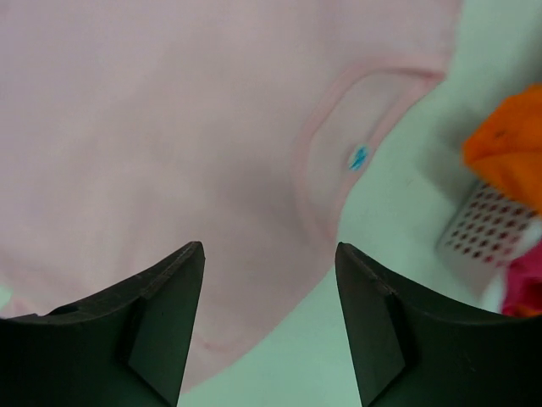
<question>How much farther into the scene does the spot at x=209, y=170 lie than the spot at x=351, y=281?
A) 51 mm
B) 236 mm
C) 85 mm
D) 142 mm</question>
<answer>D</answer>
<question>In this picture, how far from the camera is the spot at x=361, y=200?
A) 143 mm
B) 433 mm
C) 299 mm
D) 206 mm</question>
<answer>C</answer>
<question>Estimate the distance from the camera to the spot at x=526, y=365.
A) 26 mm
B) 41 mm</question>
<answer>B</answer>
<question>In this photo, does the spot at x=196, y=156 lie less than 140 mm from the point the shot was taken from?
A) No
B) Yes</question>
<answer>A</answer>
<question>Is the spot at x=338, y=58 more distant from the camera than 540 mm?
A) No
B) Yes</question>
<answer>A</answer>
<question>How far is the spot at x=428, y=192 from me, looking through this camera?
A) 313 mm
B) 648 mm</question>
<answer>A</answer>
